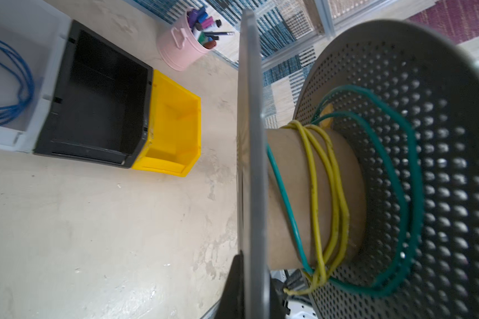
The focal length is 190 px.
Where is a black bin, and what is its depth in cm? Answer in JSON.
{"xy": [97, 120], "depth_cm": 34.0}
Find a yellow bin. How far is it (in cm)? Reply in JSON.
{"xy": [170, 153], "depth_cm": 45.5}
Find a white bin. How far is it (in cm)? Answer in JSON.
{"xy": [32, 25], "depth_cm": 26.4}
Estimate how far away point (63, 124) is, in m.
0.298
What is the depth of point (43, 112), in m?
0.230
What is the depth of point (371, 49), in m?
0.092
